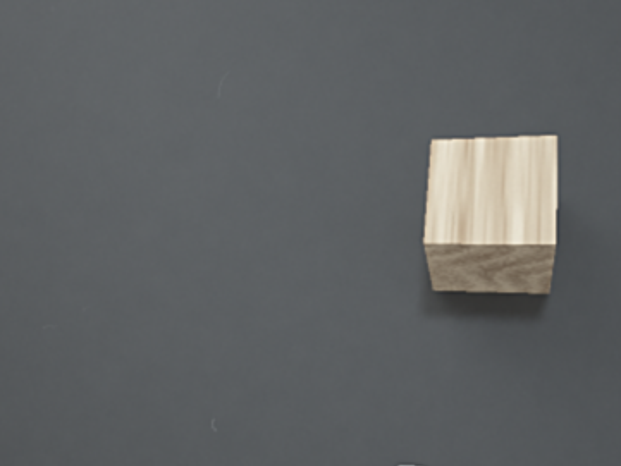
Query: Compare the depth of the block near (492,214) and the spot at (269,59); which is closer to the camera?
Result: That would be the block near (492,214).
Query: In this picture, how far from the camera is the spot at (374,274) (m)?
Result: 0.277 metres or so.
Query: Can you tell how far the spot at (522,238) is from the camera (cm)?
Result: I'd estimate 23.4 centimetres.
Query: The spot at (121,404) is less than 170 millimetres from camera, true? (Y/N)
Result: N
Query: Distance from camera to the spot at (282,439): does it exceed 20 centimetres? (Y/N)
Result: Y
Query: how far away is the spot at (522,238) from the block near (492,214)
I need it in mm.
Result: Just about 11 millimetres.
